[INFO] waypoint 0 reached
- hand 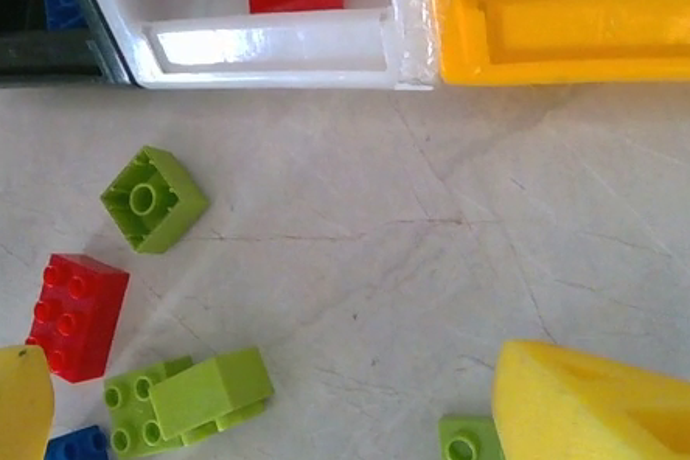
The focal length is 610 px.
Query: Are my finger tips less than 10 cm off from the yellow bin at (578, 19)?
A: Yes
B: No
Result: B
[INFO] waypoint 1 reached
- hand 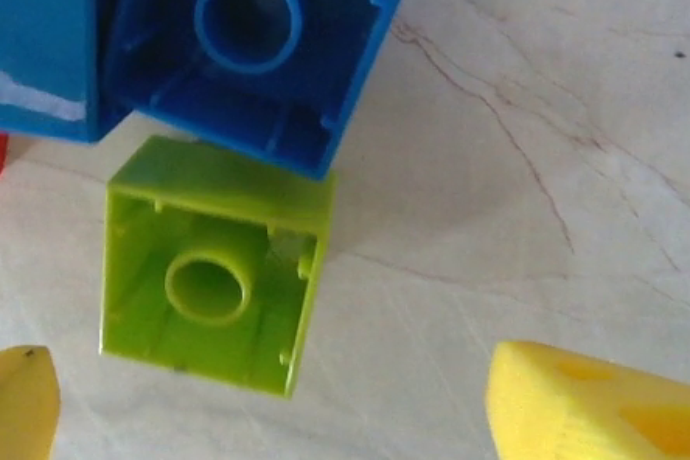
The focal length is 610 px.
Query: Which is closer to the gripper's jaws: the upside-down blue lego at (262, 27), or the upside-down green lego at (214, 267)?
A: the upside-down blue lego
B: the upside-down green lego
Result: B
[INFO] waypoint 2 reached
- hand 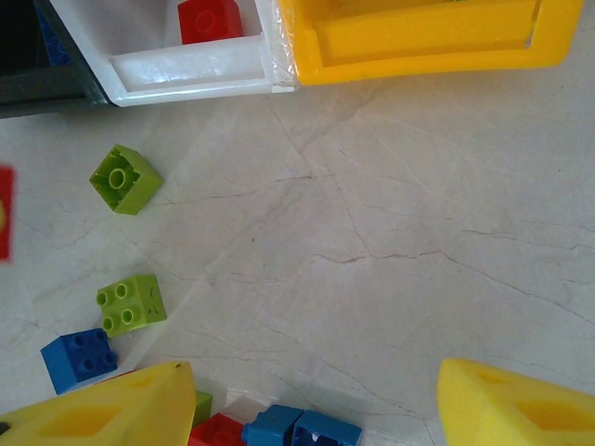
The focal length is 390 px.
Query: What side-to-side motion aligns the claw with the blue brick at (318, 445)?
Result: 0.3 cm to the right
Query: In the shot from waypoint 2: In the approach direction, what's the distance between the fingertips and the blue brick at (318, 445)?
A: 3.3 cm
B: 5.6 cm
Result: B
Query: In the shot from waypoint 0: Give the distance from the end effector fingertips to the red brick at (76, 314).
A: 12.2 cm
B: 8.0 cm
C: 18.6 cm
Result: C
